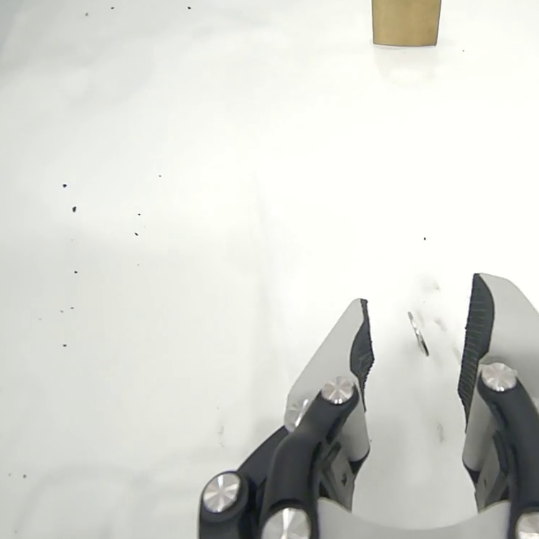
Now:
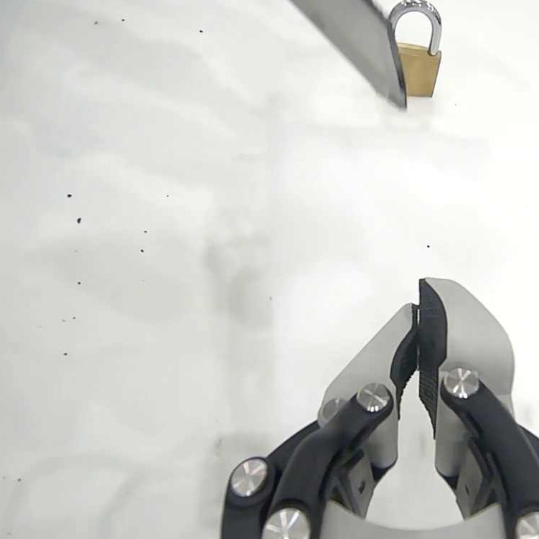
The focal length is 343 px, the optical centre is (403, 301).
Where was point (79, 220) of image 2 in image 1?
[74, 209]
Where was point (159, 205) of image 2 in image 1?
[152, 187]
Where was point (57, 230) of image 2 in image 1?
[54, 223]
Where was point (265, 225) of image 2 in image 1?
[261, 198]
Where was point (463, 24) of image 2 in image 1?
out of view
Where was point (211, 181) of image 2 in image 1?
[204, 158]
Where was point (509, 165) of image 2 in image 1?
[531, 110]
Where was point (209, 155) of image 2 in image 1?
[201, 131]
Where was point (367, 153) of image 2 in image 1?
[368, 111]
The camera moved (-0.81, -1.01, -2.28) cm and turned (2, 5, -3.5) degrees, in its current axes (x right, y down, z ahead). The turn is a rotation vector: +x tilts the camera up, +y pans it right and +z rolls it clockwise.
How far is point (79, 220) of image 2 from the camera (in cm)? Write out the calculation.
Match in image 1: (74, 209)
Lens distortion: too large to triangulate
Estimated depth ≈ 19.3 cm
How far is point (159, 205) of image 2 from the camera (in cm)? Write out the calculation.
Match in image 1: (152, 187)
Lens distortion: too large to triangulate
Estimated depth ≈ 20.3 cm
